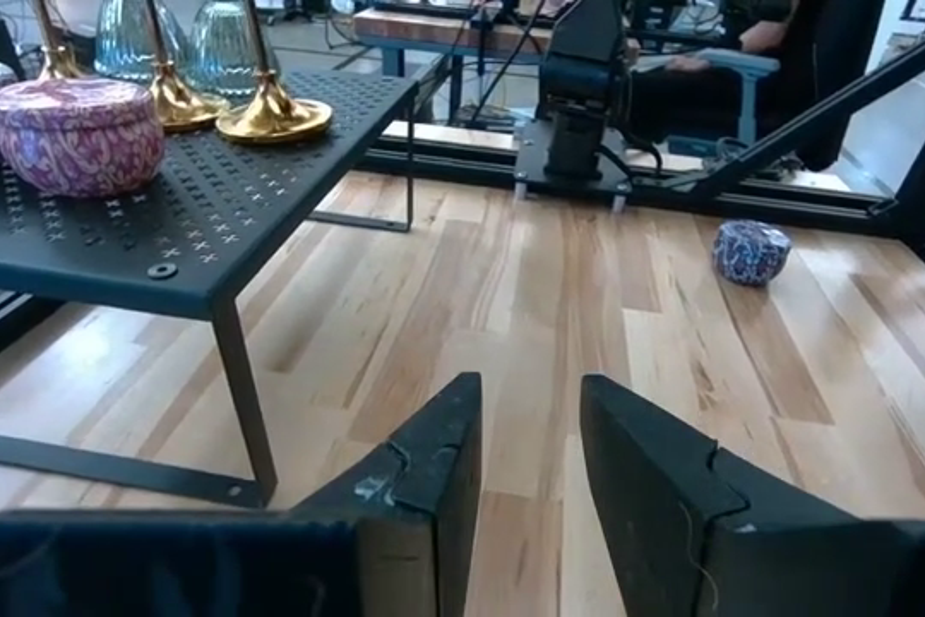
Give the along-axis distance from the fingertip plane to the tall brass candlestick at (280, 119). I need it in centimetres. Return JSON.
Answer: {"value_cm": 23.9}
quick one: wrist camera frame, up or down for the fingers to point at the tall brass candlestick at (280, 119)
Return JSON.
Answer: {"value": "up"}
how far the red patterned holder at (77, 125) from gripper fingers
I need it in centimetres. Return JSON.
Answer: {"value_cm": 23.1}
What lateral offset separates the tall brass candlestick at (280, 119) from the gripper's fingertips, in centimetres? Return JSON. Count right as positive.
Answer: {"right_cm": -12.7}
